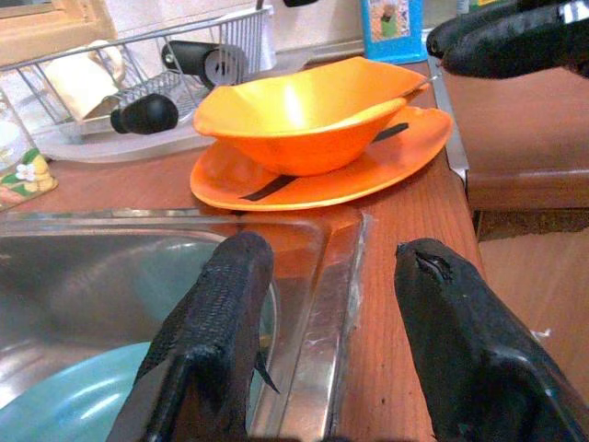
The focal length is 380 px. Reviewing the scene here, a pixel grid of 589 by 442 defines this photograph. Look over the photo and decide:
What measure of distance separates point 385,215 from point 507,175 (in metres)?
0.111

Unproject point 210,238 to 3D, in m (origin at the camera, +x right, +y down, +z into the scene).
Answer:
(-0.063, 0.010, 0.268)

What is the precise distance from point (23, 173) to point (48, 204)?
0.147 feet

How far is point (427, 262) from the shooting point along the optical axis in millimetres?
83

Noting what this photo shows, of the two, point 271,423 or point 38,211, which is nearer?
point 271,423

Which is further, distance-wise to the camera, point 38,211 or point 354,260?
point 38,211

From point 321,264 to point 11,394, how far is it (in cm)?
33.7

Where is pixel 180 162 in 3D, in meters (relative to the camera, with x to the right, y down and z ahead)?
(-0.126, -0.068, 0.398)

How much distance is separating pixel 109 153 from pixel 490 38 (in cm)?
39.2

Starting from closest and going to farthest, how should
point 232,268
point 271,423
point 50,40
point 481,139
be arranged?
point 232,268 < point 271,423 < point 481,139 < point 50,40

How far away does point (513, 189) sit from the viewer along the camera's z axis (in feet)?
0.939

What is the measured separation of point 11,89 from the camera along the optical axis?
483mm

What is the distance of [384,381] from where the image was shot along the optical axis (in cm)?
15.6

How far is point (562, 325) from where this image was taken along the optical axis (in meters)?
0.399

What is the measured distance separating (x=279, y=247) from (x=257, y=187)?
7.8 cm

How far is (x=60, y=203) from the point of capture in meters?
0.370

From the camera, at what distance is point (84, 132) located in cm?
47.2

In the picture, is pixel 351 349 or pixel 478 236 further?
pixel 478 236

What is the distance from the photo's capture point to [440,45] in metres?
0.235

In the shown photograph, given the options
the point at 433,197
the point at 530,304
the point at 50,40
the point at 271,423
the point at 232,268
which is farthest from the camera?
the point at 50,40

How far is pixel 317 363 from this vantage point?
0.532ft

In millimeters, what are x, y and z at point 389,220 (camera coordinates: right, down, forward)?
(61, -3, 243)

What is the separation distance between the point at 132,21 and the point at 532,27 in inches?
28.89
